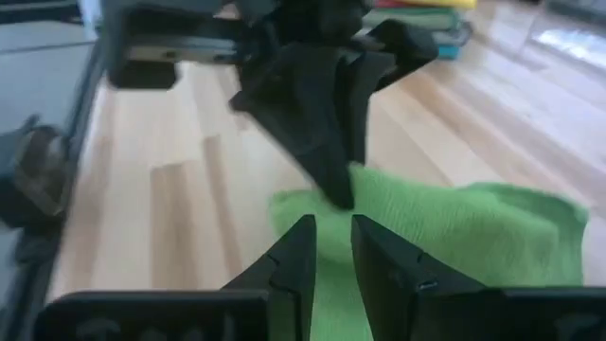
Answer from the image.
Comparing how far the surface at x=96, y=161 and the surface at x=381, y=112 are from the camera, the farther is the surface at x=381, y=112.
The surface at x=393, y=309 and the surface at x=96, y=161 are 0.274 m apart.
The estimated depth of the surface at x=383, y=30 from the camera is 0.183 m.
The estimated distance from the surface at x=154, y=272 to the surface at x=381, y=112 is 0.240 m.
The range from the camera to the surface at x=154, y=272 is 0.184 m.
